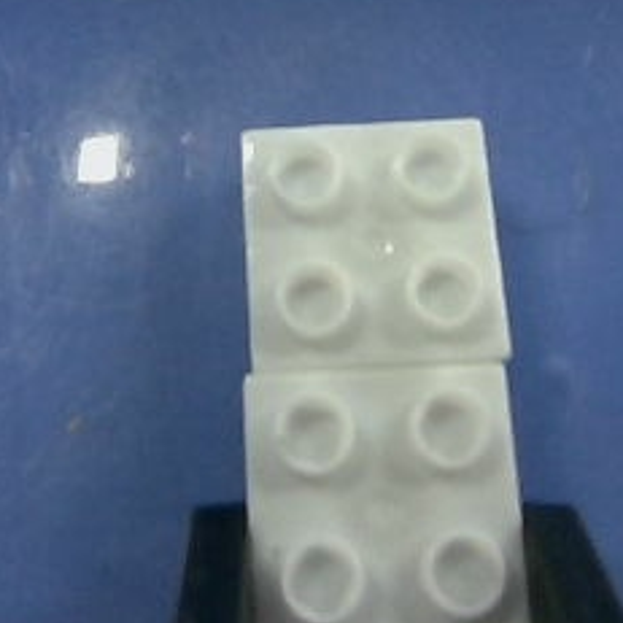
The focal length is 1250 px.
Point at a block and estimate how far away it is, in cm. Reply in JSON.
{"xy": [373, 265], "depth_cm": 15.8}
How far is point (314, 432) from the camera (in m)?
0.151
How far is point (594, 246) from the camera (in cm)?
18.1
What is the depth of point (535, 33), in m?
0.193
